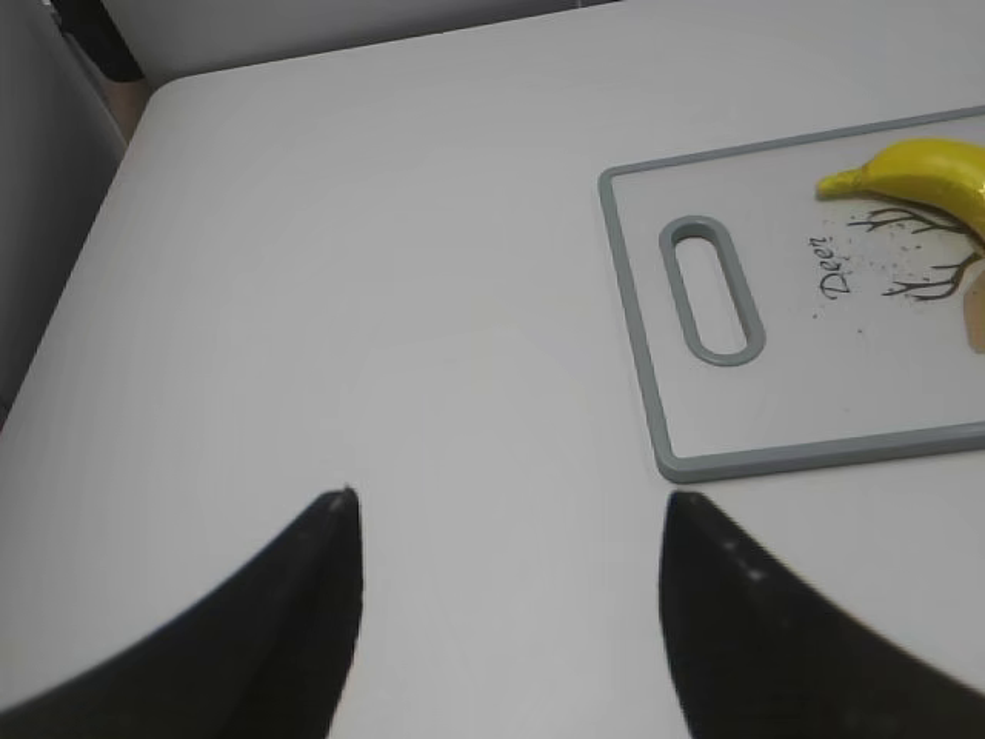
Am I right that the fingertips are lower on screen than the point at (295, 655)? No.
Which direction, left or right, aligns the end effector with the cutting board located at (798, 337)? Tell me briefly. Pretty sure it's right.
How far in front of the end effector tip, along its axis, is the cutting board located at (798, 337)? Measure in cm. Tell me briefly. Approx. 27.2 cm.
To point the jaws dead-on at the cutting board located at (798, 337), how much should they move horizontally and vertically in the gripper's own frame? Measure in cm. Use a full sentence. It's 15.3 cm to the right and 6.1 cm down in the gripper's frame.
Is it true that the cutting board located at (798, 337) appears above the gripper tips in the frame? Yes.
